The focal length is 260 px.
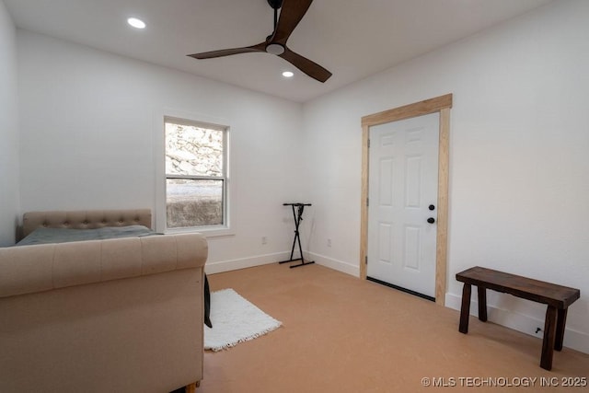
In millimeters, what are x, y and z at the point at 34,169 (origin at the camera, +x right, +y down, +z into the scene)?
(-2529, -260, 2576)

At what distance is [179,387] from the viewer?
137cm

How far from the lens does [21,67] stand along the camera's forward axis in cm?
251

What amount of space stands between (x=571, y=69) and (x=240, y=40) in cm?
278

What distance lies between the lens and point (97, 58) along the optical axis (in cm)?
285

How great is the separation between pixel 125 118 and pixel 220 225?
178cm

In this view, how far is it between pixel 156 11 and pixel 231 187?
2.15 meters

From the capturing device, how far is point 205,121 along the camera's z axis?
3578 millimetres

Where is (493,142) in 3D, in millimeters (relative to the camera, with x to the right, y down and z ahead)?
(1803, -491, 2396)

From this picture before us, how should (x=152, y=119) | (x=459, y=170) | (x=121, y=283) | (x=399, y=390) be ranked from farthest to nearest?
1. (x=152, y=119)
2. (x=459, y=170)
3. (x=399, y=390)
4. (x=121, y=283)

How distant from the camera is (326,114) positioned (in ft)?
13.5

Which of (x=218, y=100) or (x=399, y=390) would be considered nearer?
(x=399, y=390)

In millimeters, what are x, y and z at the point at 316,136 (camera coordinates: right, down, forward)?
(350, -968, 4285)

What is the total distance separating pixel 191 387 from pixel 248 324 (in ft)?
2.81

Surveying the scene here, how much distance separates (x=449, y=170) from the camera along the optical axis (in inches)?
106

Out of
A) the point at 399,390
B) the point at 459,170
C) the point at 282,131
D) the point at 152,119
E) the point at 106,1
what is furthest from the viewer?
the point at 282,131

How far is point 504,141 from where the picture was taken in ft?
7.65

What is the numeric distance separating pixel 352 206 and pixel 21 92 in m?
3.78

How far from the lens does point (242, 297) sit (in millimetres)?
2834

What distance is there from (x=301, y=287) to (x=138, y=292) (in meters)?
2.21

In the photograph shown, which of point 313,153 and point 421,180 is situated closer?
point 421,180

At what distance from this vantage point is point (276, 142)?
4270mm

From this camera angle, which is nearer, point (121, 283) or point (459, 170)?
point (121, 283)
